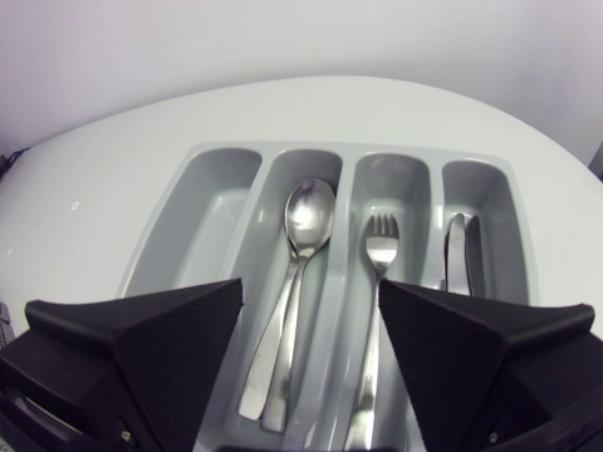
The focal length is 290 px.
[request] Please tell me the depth of pixel [96, 261] as seen from the camera. Measure in inches. Tell me briefly.
[reply] That's 10.8 inches.
[request] Farther one, pixel [314, 182] or pixel [498, 45]? Tell me briefly.
[reply] That's pixel [498, 45].
[request] I'm trying to figure out if pixel [447, 188] or pixel [382, 94] is closer to the camera. Which? Tell me briefly.
[reply] I'd say pixel [447, 188].
[request] Does pixel [271, 128] lie farther from the camera than pixel [251, 329]?
[reply] Yes.
[request] Next, the distance between pixel [498, 45] and pixel [382, 94]. Measure in inches. Tell me briefly.
[reply] Just about 9.2 inches.
[request] Report the point-to-point distance between pixel [314, 182] and pixel [447, 188]. Measure in inches. Tell me briefly.
[reply] Somewhere around 4.3 inches.
